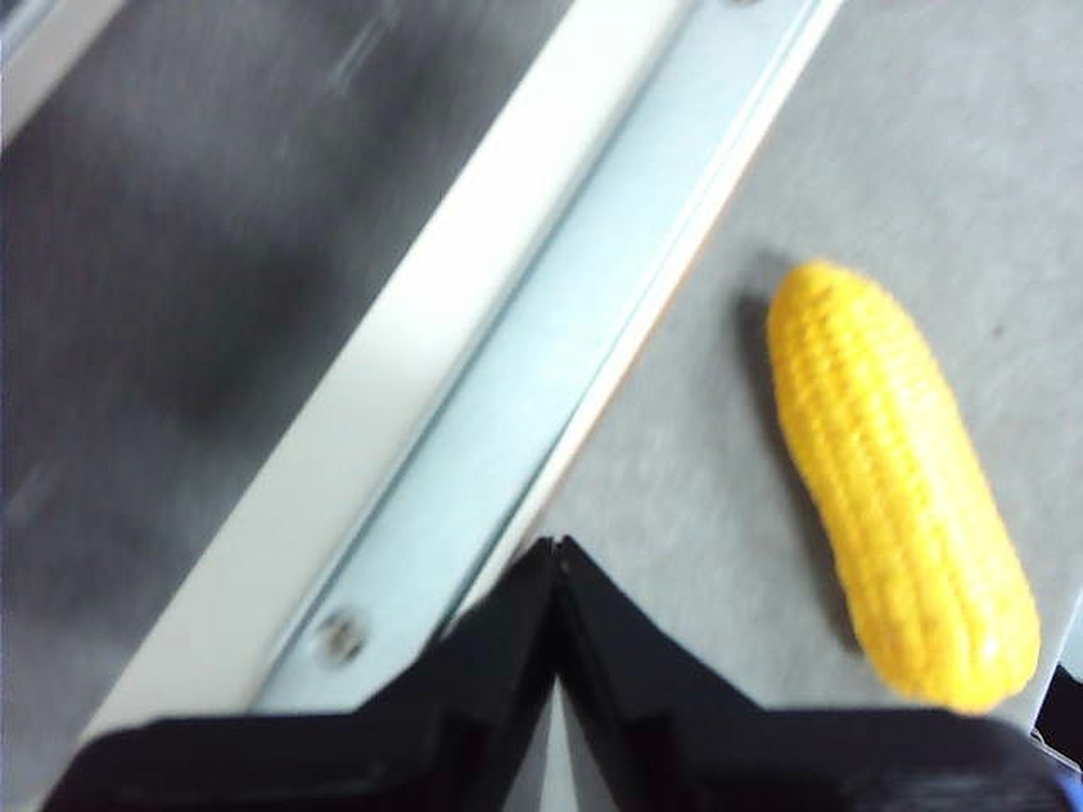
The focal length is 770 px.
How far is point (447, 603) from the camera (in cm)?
11.1
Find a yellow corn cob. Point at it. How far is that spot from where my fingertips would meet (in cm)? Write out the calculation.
Where the fingertips would meet: pixel (561, 591), depth ≈ 12.3 cm
Yellow corn cob: pixel (897, 510), depth ≈ 21.1 cm
Forward = object depth − fingertip depth = 21.1 − 12.3 = 8.8 cm
Right of the fingertips ≈ 9.3 cm
Down from the fingertips ≈ -0.1 cm
Total distance = √(forward² + right² + down²) = √(8.8² + 9.3² + (-0.1)²) = 12.8 cm
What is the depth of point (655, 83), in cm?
12.0
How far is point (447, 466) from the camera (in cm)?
11.5
